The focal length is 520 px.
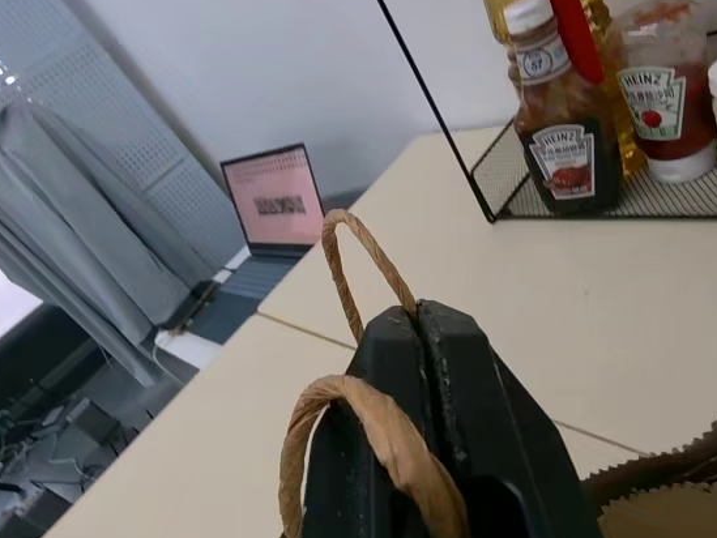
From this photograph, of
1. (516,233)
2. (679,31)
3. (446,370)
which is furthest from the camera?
(516,233)

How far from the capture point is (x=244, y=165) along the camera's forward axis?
114.1 centimetres

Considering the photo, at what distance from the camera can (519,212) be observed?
1.844ft

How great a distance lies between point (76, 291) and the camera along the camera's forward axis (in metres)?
1.38

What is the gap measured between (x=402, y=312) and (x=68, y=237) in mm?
1446

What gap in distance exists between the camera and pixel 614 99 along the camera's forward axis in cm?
45.9

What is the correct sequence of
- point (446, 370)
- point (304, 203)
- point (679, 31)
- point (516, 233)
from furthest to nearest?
point (304, 203), point (516, 233), point (679, 31), point (446, 370)

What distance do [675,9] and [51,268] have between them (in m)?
1.43

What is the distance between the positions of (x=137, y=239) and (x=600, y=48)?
1287mm

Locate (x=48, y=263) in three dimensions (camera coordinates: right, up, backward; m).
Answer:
(-0.812, 0.016, -1.351)

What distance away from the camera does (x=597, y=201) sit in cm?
48.2

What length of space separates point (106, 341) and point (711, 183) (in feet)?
4.64

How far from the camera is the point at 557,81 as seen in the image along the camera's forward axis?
43.9cm

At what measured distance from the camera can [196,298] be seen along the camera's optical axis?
1288 millimetres

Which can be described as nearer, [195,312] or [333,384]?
[333,384]

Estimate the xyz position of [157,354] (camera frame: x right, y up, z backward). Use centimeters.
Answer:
(-46.9, -20.0, -120.5)

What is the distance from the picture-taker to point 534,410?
6.7cm

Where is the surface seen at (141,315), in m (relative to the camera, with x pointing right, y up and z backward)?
(-0.595, -0.127, -1.418)

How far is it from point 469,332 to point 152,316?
4.809 ft

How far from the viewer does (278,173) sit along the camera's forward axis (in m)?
1.05

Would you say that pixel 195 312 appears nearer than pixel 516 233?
No

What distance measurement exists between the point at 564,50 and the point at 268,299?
0.48 metres

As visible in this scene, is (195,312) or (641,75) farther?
(195,312)
